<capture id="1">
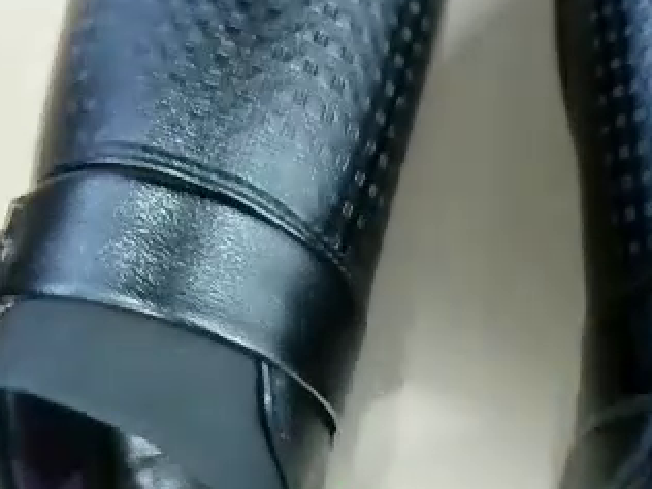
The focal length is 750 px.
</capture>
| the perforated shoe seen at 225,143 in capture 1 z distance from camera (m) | 0.117 |
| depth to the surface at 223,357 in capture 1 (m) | 0.110 |
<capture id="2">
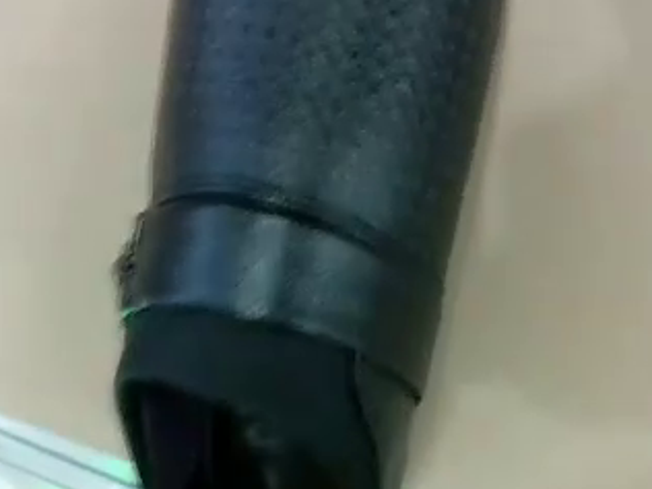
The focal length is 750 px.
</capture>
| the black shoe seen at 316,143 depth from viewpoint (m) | 0.150 |
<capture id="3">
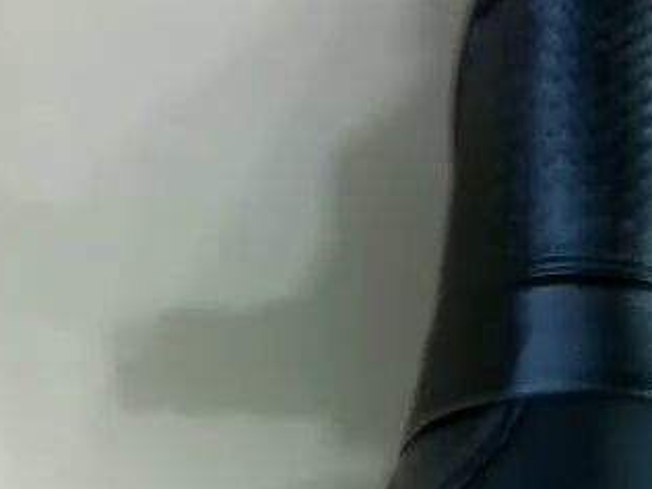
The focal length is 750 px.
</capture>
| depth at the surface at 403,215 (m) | 0.206 |
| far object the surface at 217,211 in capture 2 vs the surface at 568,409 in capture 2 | surface at 568,409 in capture 2 |
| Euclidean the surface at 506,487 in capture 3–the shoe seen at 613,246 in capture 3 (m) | 0.048 |
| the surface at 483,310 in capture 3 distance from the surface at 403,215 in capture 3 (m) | 0.071 |
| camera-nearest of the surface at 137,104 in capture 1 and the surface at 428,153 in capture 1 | surface at 137,104 in capture 1 |
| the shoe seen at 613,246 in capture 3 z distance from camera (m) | 0.131 |
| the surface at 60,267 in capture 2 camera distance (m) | 0.272 |
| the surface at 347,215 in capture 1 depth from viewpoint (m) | 0.128 |
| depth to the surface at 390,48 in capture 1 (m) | 0.134 |
